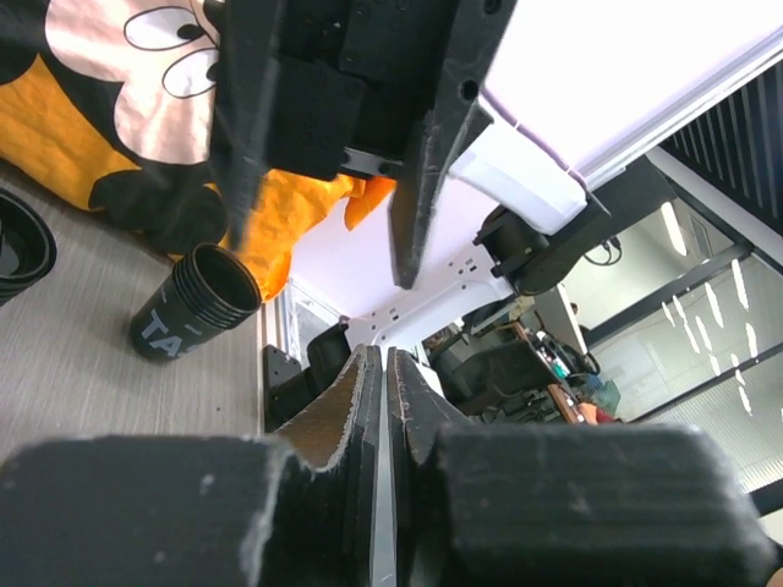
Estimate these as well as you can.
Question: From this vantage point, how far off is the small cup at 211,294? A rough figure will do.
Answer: 45 centimetres.

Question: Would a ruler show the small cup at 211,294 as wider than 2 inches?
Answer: Yes.

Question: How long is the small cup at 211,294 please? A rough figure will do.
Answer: 14 centimetres.

